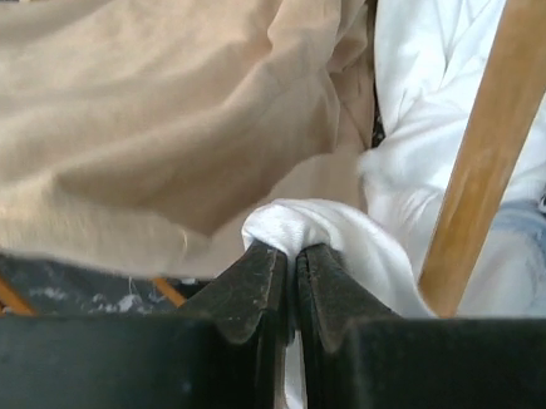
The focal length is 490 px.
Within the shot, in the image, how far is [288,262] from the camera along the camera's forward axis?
0.119 m

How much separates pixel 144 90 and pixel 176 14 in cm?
13.5

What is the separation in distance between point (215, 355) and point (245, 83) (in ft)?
0.574

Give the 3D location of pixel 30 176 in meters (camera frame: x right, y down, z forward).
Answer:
(-0.061, -0.007, 0.127)

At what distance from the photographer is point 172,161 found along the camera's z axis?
0.150 m

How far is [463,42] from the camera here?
389mm

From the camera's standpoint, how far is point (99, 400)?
32mm

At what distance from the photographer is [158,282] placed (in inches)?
21.42

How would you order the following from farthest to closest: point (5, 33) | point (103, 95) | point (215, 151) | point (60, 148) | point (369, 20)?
1. point (369, 20)
2. point (5, 33)
3. point (103, 95)
4. point (215, 151)
5. point (60, 148)

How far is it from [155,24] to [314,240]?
0.247m

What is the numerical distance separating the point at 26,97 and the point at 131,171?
94mm

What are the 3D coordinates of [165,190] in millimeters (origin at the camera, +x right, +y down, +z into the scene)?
(-32, -5, 150)

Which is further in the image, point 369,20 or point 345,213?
point 369,20

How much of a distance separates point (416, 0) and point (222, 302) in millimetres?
360

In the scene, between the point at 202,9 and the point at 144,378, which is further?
the point at 202,9

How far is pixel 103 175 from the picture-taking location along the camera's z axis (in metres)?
0.130

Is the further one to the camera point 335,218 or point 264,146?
point 264,146

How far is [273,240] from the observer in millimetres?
122

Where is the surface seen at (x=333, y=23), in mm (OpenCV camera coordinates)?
(39, -117, 309)

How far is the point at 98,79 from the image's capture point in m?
0.229

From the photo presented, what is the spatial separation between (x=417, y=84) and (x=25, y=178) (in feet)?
1.121

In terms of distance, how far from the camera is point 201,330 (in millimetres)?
40

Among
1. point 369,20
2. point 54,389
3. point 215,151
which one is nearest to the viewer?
point 54,389
